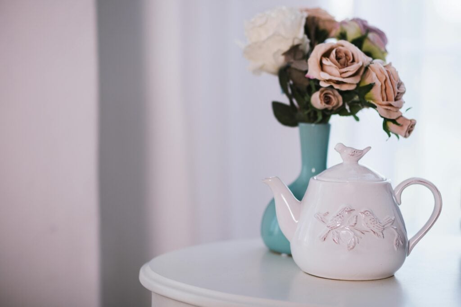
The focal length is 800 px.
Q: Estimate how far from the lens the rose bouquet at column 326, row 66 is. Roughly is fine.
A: 1.10m
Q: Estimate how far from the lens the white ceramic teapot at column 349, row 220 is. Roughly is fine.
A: 1.03m
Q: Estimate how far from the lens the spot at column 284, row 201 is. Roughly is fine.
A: 1.10m
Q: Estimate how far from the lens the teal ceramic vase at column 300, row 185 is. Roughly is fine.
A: 1.21m
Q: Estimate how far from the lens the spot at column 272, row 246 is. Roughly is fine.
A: 1.21m
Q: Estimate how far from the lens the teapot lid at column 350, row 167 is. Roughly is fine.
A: 1.06m
